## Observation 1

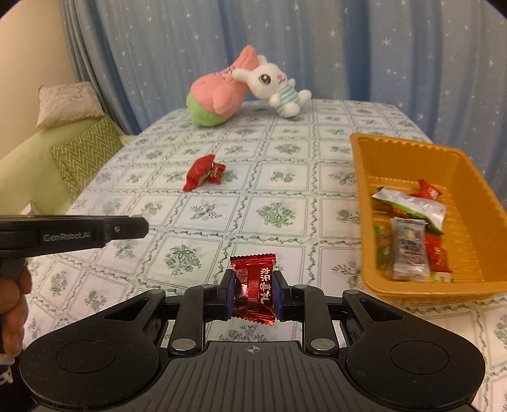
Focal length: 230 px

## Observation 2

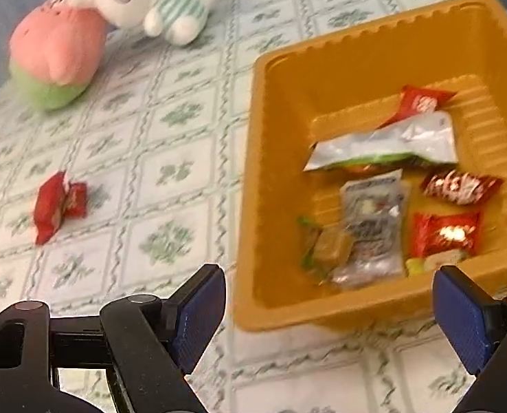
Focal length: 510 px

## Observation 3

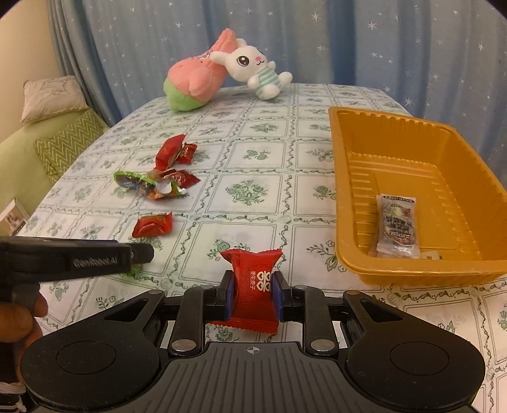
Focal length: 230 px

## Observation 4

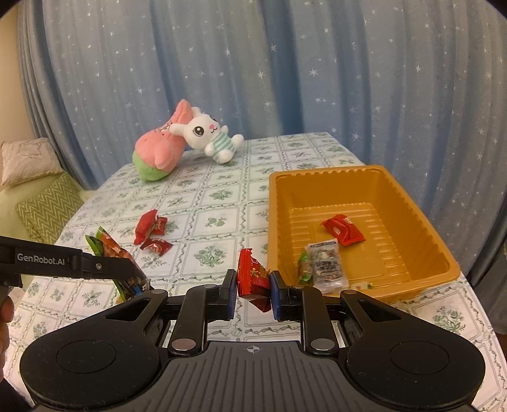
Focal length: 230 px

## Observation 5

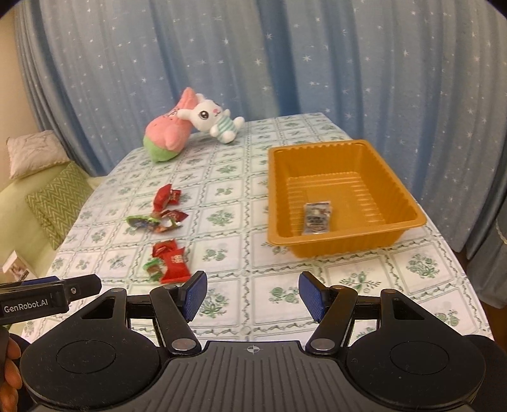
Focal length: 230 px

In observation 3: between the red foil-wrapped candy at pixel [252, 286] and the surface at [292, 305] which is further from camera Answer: red foil-wrapped candy at pixel [252, 286]
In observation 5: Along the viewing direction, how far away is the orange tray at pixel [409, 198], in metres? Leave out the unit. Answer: 0.287
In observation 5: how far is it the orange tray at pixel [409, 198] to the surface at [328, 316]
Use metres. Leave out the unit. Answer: 0.301
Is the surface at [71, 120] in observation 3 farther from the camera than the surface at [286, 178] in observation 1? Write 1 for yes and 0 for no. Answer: 1
